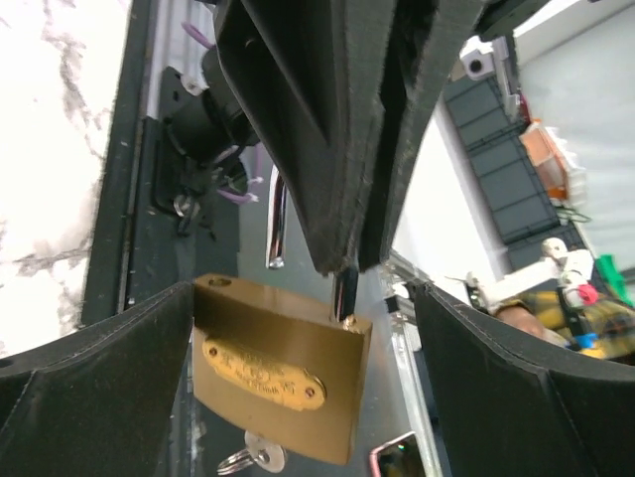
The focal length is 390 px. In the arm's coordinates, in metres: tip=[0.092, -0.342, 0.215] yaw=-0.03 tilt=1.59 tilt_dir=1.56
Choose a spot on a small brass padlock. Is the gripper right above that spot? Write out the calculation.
Small brass padlock: at (281, 370)
Going straight down, the gripper lands at: (53, 402)
Error right in the image ≈ -0.010 m (as if seen from straight overhead; perspective puts the point's pixel right of the landing spot)
Error up in the image ≈ -0.034 m (as if seen from straight overhead; perspective puts the point's pixel above the landing spot)
Image right, in the arm's axes = (cos(yaw), sin(yaw)) = (cos(-0.03), sin(-0.03)) = (1.000, -0.030)
Image up, in the arm's axes = (-sin(yaw), cos(yaw)) = (0.030, 1.000)
Move = error right * image right + error up * image up = -0.010 * (1.000, -0.030) + (-0.034) * (0.030, 1.000) = (-0.011, -0.034) m
New position = tip + move = (0.092, -0.342) + (-0.011, -0.034) = (0.081, -0.376) m
Distance to move = sqrt((-0.011)^2 + (-0.034)^2) = 0.036 m
Lined up (within 0.02 m)? 0.036 >= 0.02, so no
